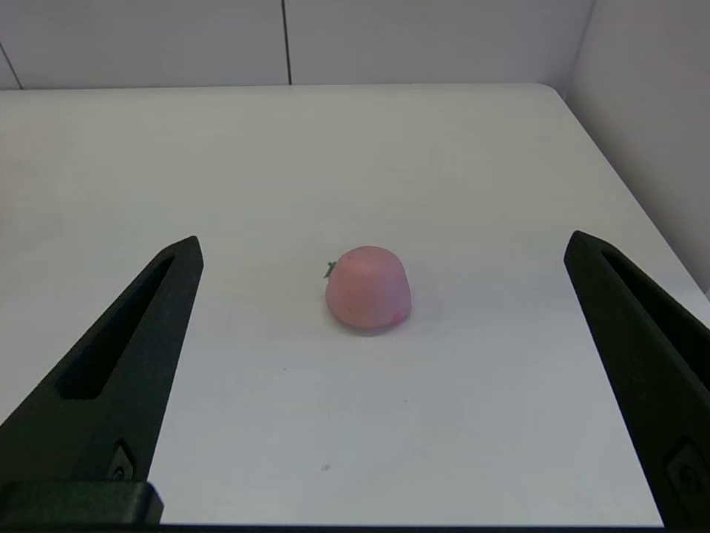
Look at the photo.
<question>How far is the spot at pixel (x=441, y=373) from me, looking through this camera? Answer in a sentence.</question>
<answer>The distance from the camera to the spot at pixel (x=441, y=373) is 0.300 meters.</answer>
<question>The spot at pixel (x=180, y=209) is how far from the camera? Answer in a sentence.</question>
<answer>In this image, the depth of the spot at pixel (x=180, y=209) is roughly 0.437 meters.</answer>
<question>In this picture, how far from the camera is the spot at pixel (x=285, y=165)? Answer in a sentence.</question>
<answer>Looking through the camera, the spot at pixel (x=285, y=165) is about 0.494 meters away.</answer>
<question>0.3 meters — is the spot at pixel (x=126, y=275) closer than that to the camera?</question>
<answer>no</answer>
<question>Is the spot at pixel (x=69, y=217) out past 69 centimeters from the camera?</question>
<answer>no</answer>
